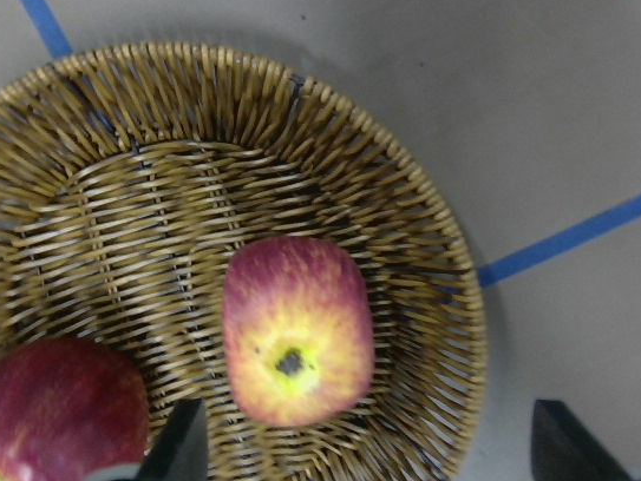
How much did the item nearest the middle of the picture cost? The photo can't tell.
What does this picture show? It shows a round woven basket holding two reddish fruits that look like apples, seen from above on a grey surface.
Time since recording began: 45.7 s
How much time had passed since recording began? 45.7 seconds had passed since recording began.
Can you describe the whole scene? A brown wicker basket sits on a grey surface marked with blue lines. Inside it are two red fruits resembling apples, one near the centre with a yellow patch around a dark spot and one partly cut off at the lower left. Dark, blurry shapes, probably gripper fingers, show at the bottom edge.
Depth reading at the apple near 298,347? 21.3 cm
